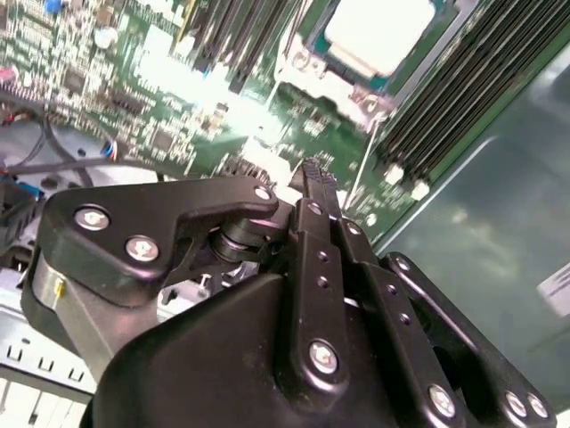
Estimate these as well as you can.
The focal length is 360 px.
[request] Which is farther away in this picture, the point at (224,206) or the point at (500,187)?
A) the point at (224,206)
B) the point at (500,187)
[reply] B) the point at (500,187)
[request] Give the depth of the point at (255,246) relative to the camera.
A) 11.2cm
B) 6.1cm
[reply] A) 11.2cm
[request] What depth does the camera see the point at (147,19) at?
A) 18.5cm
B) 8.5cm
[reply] A) 18.5cm
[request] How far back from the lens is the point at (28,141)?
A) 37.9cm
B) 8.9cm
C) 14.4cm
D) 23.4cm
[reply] D) 23.4cm
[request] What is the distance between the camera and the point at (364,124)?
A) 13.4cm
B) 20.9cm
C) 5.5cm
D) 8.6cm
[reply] B) 20.9cm
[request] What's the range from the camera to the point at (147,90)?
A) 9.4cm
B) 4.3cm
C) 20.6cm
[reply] C) 20.6cm
